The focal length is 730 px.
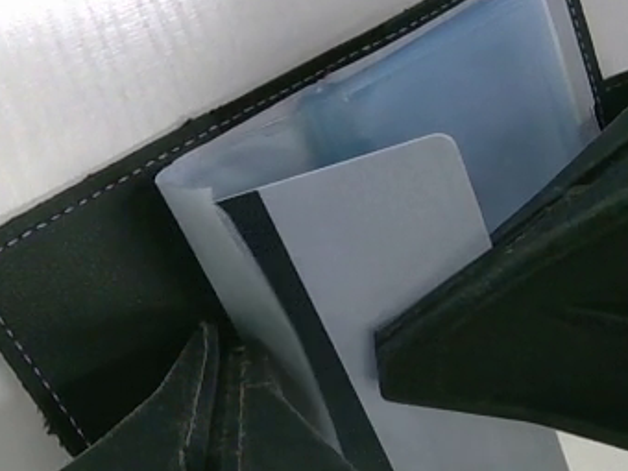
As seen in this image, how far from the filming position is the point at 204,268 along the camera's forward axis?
148 millimetres

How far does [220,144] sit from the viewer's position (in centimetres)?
14.7

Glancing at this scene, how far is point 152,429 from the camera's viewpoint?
9.2cm

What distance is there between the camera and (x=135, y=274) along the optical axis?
0.14m

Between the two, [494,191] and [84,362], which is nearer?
[84,362]

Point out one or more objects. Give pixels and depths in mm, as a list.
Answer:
- white credit card [381,229]: 130 mm
- card holder [67,301]: 136 mm

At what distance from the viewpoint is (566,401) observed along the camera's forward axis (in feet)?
0.41

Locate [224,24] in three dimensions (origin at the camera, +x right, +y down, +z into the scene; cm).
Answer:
(-1.8, -4.2, 14.6)

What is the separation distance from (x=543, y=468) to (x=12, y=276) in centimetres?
10.9

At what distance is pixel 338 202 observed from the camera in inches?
5.05

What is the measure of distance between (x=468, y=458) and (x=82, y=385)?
3.05 inches

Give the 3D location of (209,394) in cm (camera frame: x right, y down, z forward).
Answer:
(-1.6, 2.4, 10.8)

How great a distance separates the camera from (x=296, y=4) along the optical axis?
0.15 meters

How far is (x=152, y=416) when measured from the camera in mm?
97

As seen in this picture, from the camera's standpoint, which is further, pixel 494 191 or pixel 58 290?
pixel 494 191

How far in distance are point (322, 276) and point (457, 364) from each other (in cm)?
2.9

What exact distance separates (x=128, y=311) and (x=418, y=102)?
0.07 metres

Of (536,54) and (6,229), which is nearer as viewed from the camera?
(6,229)
